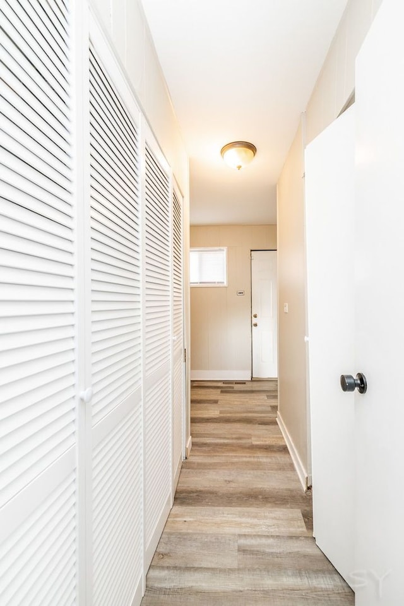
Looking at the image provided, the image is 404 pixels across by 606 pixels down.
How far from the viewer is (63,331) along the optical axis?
82cm

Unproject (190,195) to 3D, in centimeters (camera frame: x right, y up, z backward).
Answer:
(-14, 130, -437)

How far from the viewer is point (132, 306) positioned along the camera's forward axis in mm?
1414

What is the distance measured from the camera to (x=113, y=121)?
1.17 meters

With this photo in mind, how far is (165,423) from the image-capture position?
80.1 inches

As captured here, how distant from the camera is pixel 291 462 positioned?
2.83 m

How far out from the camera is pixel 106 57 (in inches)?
43.1

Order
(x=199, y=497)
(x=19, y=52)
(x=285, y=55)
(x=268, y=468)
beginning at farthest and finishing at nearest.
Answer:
(x=268, y=468) → (x=199, y=497) → (x=285, y=55) → (x=19, y=52)

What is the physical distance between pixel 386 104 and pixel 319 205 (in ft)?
2.63

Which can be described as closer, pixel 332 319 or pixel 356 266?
pixel 356 266

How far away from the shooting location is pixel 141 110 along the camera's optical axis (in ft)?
5.03

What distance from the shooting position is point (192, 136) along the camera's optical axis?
2854 mm

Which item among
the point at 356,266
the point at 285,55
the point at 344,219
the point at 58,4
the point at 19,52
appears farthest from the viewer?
the point at 285,55

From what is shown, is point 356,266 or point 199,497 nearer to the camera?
point 356,266

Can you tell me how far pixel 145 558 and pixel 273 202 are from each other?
13.5 ft

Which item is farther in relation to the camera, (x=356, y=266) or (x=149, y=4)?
(x=149, y=4)

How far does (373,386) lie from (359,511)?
431 millimetres

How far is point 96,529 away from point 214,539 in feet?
3.80

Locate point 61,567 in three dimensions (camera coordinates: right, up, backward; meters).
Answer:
(-0.31, -0.59, -0.80)

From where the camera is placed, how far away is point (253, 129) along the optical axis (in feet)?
9.09

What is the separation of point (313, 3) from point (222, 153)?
5.27 ft

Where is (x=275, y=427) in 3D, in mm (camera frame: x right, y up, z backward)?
(740, -1254, -3631)

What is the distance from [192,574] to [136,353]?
1.08 metres
